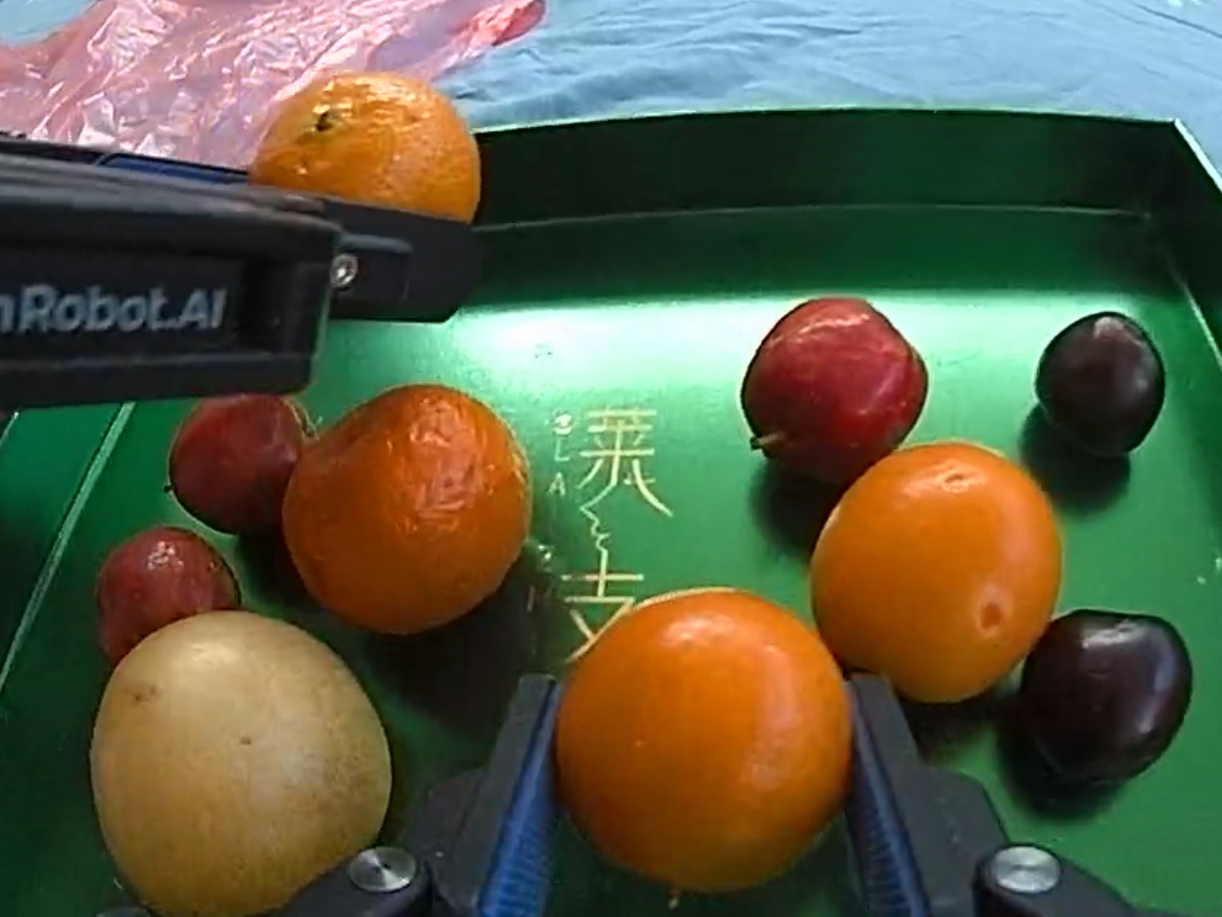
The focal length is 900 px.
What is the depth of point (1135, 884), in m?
0.12
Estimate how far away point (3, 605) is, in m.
0.16
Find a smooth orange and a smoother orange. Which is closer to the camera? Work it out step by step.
Smooth orange: at (406, 510), depth ≈ 13.7 cm
Smoother orange: at (706, 709), depth ≈ 9.3 cm
Comparison: 9.3 < 13.7
Closer to the camera: smoother orange
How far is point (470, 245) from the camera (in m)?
0.15
